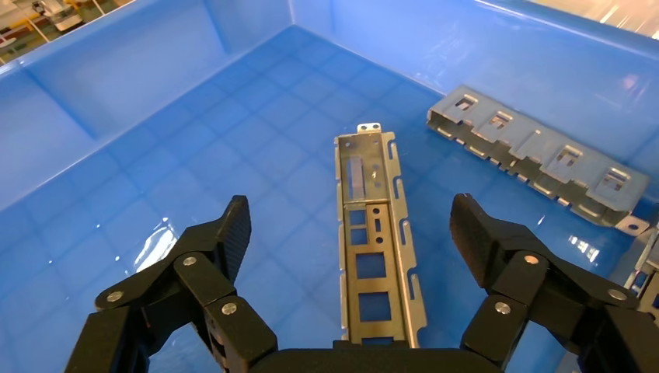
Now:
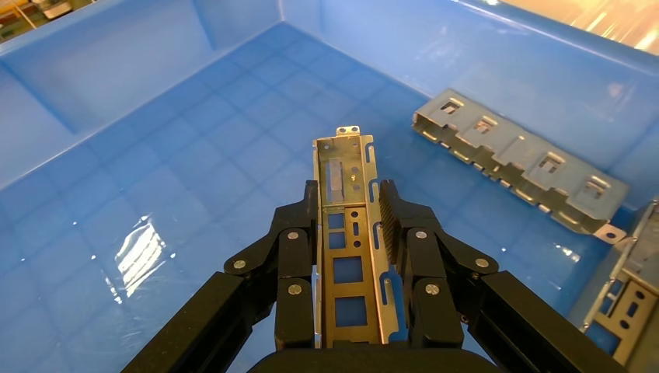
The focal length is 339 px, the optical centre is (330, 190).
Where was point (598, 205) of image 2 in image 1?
[619, 197]
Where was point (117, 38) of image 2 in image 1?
[135, 45]
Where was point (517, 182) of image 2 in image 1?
[534, 176]
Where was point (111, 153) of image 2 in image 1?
[130, 157]
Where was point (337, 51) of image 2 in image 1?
[348, 52]
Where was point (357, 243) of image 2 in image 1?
[379, 239]
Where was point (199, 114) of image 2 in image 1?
[214, 117]
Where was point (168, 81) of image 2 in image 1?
[183, 86]
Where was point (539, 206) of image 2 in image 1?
[558, 199]
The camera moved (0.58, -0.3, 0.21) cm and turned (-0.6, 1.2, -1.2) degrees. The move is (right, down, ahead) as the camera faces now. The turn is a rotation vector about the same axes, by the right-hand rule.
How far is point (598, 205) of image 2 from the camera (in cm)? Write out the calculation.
Match in image 1: (619, 197)
Lens distortion: small
Corrected for the turn = (619, 197) rotated by (0.6, -1.2, 1.2) degrees = (607, 199)
Shift in x = 607 - 598 = 9 px, too small to triangulate
Estimated depth ≈ 16.8 cm
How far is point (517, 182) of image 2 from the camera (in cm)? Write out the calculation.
Match in image 1: (534, 176)
Lens distortion: small
Corrected for the turn = (534, 176) rotated by (0.6, -1.2, 1.2) degrees = (525, 177)
Shift in x = 525 - 517 = 8 px, too small to triangulate
Estimated depth ≈ 18.6 cm
